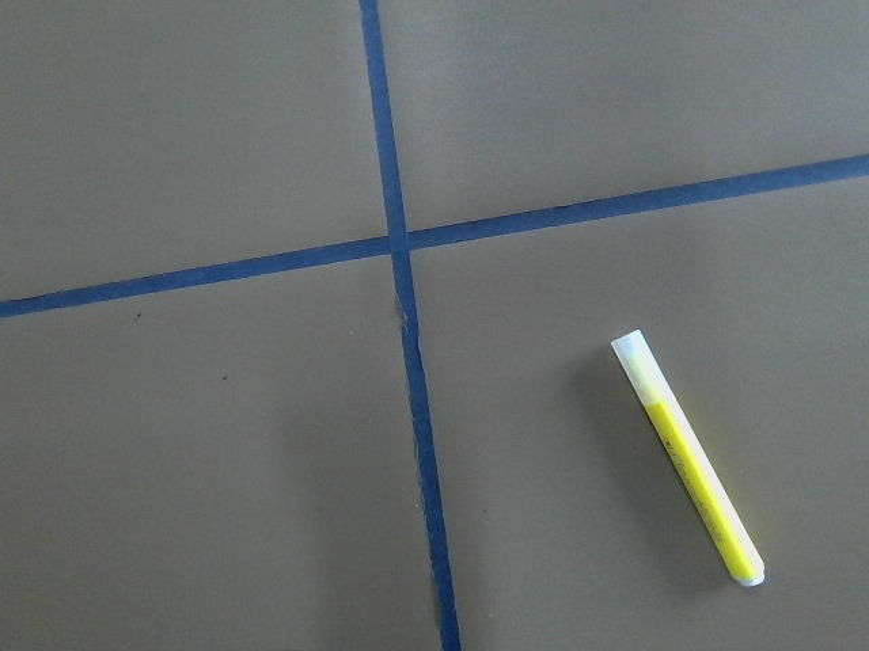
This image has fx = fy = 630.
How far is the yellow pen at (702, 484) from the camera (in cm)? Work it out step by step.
Real size ~ 13.3 cm
Endpoints: (624, 336), (755, 584)
Size in the image = sqrt((755 - 624)**2 + (584 - 336)**2) = 280 px
Depth = focal length * real size / size in the image = 630 * 13.3 / 280 = 29.9 cm
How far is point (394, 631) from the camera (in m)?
0.334
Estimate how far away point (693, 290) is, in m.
0.317
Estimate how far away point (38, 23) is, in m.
0.385
